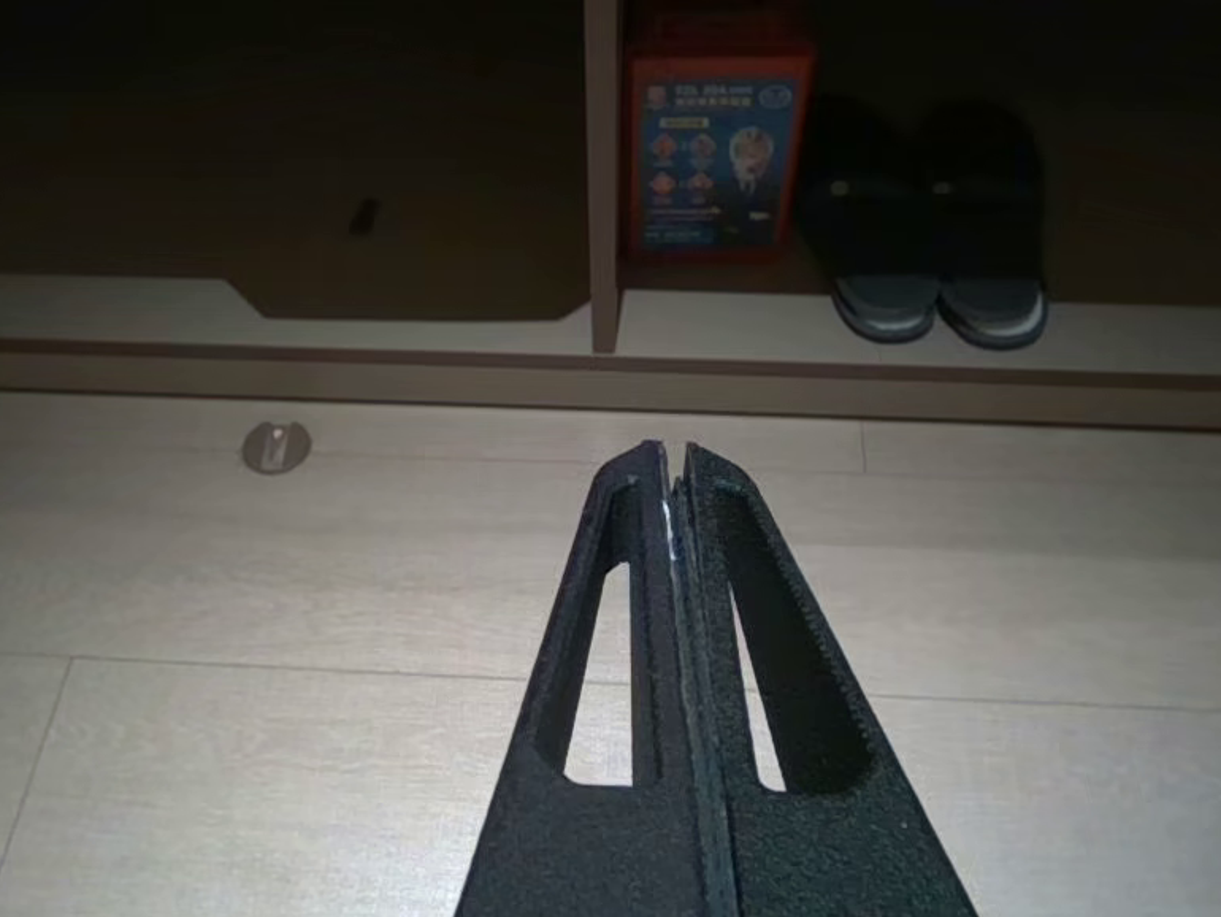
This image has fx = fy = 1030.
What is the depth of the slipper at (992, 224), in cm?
89.0
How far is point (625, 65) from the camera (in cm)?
73.6
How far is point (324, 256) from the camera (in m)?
0.90
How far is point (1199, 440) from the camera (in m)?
0.86
